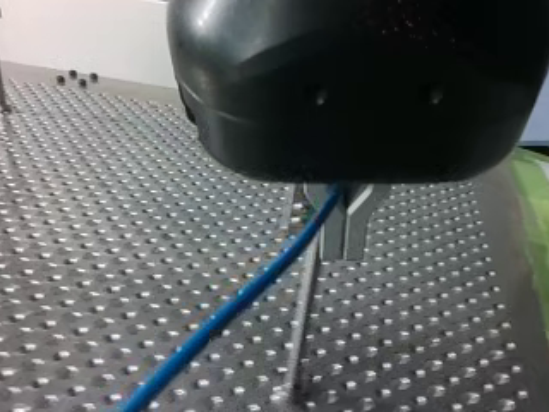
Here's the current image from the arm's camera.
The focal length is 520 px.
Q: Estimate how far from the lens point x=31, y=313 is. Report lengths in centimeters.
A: Roughly 32.2 cm from the viewpoint.
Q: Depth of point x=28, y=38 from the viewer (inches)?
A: Depth: 39.4 in.
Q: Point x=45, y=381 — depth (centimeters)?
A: Its depth is about 28.1 cm.
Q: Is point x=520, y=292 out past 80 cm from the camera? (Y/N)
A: N.
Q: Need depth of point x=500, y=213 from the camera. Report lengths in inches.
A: Point x=500, y=213 sits about 19.1 in away.
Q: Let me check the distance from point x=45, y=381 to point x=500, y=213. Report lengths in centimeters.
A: That's roughly 40.2 cm.
